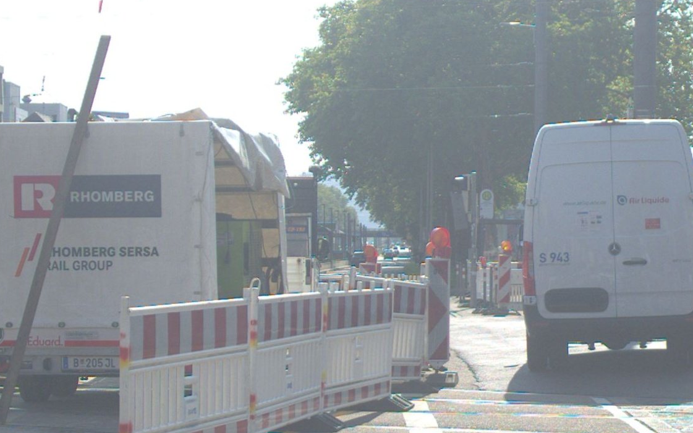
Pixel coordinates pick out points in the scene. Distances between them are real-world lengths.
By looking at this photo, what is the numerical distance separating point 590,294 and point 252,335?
870 cm

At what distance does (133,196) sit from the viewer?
57.7 ft

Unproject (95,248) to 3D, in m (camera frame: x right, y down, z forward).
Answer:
(-2.04, 0.25, 17.27)

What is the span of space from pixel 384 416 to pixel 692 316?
5.22 meters

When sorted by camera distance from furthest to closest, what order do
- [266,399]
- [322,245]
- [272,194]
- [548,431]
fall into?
[322,245] > [272,194] > [548,431] > [266,399]

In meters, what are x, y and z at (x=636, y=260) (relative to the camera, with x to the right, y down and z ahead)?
(2.96, 0.44, 21.56)

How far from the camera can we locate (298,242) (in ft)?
68.8

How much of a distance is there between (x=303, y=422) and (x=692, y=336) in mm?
8296

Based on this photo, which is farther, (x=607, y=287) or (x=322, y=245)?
(x=322, y=245)

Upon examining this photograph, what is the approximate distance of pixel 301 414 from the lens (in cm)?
1485

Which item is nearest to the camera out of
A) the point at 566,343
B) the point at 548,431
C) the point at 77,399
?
the point at 548,431

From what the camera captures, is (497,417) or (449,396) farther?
(449,396)

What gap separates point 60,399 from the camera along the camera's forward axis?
62.6 ft

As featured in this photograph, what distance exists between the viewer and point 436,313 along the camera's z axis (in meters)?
20.1

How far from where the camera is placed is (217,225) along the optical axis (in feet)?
57.3

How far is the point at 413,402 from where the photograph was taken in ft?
58.9

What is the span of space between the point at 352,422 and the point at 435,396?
376 centimetres

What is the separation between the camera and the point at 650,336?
2269 centimetres

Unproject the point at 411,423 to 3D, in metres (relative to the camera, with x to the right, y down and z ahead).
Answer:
(0.51, 1.63, 16.74)

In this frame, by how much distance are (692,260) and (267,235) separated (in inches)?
176

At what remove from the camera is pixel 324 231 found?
25406 mm

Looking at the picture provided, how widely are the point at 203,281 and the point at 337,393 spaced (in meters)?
2.04

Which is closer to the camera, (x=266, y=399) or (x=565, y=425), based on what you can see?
(x=266, y=399)
